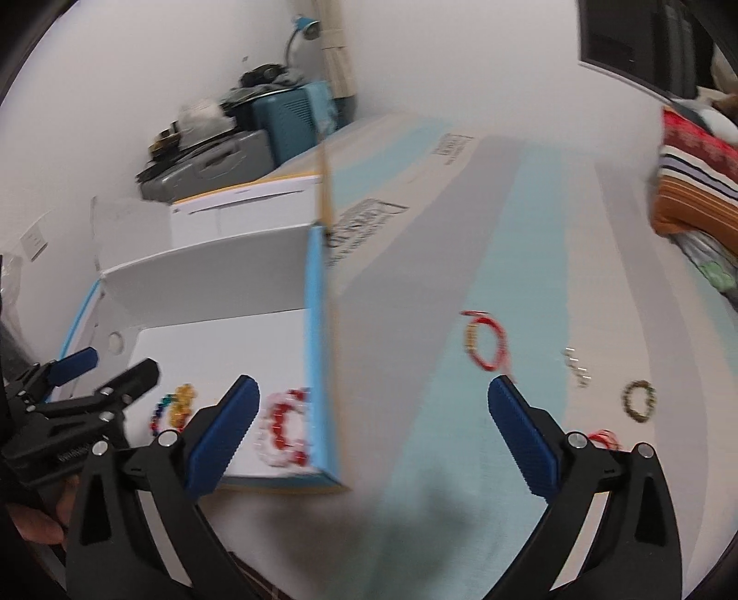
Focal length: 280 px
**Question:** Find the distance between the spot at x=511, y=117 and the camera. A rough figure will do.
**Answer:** 33 inches.

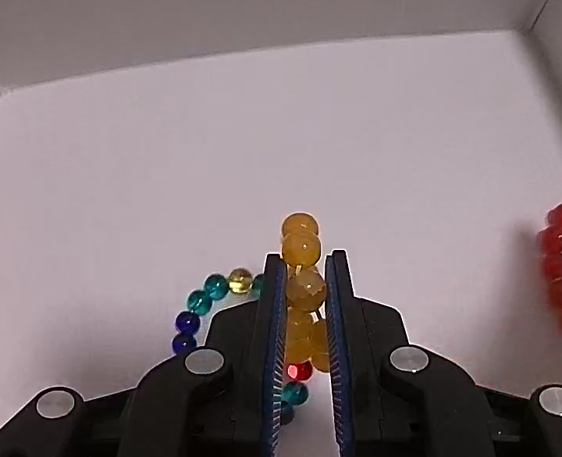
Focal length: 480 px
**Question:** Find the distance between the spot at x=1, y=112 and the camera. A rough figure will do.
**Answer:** 9 inches.

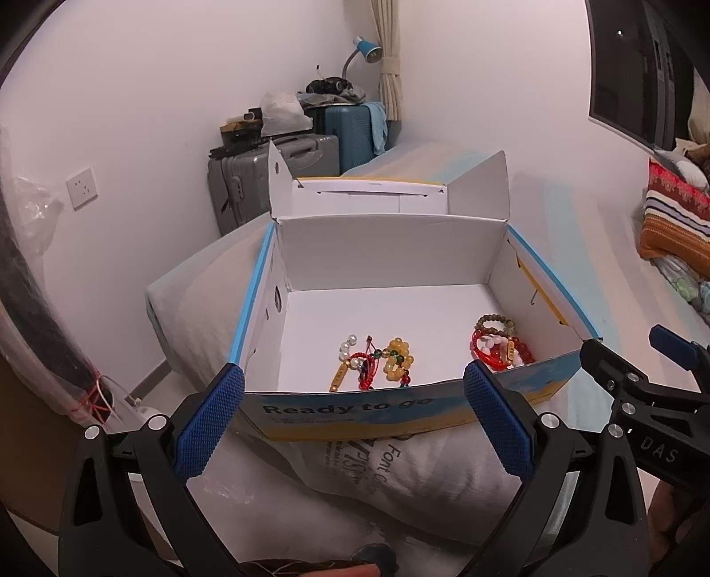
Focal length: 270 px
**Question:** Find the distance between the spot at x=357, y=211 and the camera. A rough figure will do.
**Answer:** 22 inches.

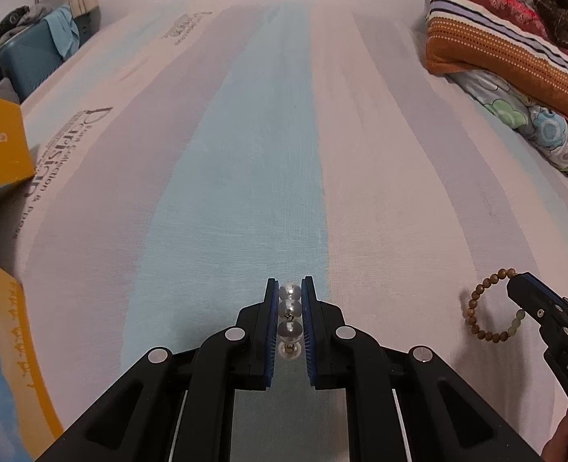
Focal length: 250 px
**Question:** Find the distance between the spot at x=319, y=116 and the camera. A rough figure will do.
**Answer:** 12 inches.

